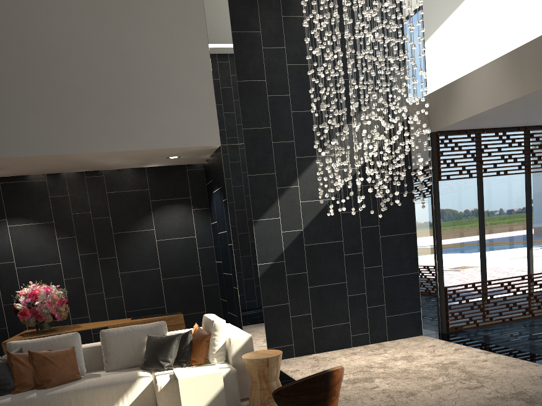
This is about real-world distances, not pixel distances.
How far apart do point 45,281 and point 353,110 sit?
15.2 feet

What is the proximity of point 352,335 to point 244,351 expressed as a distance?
2.47 metres

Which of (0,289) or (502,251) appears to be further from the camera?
(502,251)

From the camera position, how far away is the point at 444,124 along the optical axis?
7.43 metres

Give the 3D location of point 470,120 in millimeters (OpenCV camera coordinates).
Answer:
(2523, -1000, 7180)

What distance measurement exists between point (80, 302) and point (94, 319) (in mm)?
303

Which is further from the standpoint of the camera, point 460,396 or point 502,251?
point 502,251

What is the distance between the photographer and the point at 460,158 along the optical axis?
7741 millimetres

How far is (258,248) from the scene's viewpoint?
691cm

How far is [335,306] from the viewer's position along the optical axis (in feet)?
23.4

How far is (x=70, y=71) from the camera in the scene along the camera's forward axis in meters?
6.50

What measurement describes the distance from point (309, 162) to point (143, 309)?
3.15 meters

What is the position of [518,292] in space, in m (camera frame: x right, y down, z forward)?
(3.74, 1.33, 7.98)

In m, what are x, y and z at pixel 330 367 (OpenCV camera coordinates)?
(0.72, 1.94, 6.15)

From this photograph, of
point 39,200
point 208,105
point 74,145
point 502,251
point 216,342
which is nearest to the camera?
point 216,342

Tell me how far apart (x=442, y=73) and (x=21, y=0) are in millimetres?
5233

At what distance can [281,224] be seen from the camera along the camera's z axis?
7.03 meters

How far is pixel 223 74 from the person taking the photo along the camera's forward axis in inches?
276

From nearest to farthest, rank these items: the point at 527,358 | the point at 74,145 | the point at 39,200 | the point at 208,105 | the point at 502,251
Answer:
the point at 527,358 → the point at 74,145 → the point at 208,105 → the point at 39,200 → the point at 502,251

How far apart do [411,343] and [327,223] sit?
198 centimetres

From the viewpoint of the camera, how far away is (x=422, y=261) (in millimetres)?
7566

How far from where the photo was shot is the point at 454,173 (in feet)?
25.6

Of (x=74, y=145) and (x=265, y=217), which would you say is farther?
(x=265, y=217)
